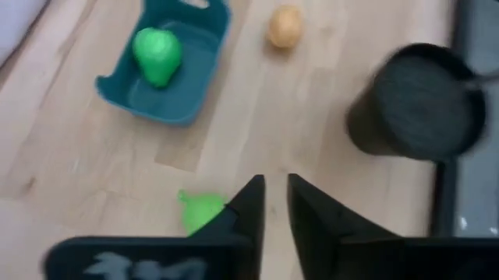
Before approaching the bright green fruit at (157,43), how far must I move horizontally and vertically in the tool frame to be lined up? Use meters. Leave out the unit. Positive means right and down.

(-0.110, -0.058)

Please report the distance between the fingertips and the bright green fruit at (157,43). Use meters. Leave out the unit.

0.227

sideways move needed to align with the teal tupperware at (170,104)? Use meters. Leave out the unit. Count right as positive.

-0.106

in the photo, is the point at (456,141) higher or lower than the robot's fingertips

higher

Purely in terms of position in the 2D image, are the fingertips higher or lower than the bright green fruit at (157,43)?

lower

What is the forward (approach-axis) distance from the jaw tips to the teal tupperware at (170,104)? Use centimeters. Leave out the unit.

20.1

